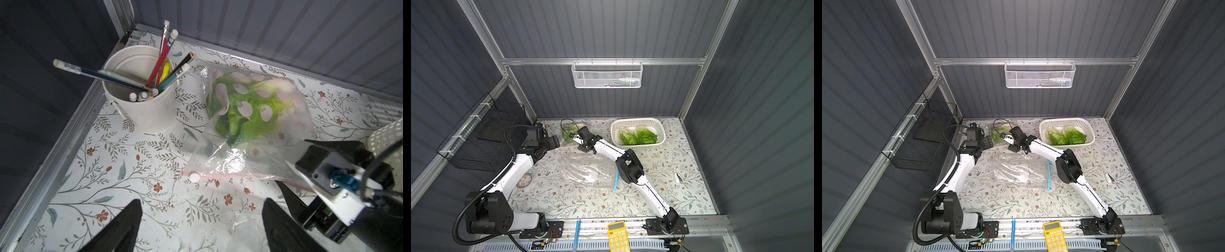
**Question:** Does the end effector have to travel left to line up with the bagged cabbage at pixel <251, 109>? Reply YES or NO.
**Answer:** NO

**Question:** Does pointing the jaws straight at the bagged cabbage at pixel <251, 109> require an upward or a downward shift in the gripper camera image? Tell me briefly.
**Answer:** Up, as the camera sees it.

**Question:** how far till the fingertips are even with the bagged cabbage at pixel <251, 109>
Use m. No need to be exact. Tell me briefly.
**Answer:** 0.14 metres in the pointing direction.

